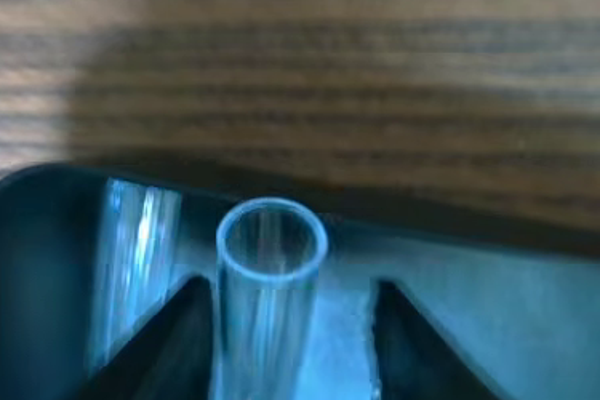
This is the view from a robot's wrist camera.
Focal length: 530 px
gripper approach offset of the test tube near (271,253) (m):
0.032
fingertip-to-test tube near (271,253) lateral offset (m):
0.006 left
